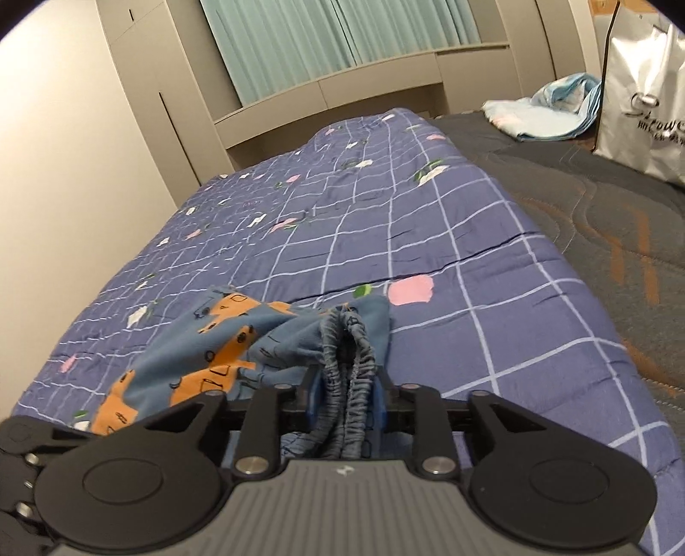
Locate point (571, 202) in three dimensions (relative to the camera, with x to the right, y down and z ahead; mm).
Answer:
(322, -133, 355)

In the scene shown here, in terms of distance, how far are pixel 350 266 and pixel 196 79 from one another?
6.390 feet

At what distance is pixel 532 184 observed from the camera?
43.0 cm

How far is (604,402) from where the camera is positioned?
0.107m

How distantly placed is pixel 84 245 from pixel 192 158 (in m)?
0.908

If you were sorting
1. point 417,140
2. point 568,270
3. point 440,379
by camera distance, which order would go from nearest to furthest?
point 440,379
point 568,270
point 417,140

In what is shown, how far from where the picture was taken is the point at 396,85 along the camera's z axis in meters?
1.444

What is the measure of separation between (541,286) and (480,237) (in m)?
0.093

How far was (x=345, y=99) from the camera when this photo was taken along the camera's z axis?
1.520 metres

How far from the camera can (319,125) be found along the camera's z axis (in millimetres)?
1727

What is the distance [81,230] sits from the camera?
1198mm

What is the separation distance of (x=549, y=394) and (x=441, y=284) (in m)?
0.145

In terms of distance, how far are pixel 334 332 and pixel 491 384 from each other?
0.091m

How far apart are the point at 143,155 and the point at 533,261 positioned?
2.276 metres

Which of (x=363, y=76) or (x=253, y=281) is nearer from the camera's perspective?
(x=253, y=281)

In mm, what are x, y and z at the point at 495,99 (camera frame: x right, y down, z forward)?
(853, -1120, 1406)

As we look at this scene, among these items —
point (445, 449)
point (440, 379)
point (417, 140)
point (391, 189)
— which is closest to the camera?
point (445, 449)

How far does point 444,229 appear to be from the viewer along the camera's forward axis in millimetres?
314

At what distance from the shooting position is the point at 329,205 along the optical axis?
486 mm

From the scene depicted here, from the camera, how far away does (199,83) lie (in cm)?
147.7

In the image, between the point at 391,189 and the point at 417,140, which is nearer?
the point at 391,189

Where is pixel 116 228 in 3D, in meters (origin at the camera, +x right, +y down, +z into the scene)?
(-1.314, -0.390, 1.437)

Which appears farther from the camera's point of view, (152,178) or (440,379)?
(152,178)
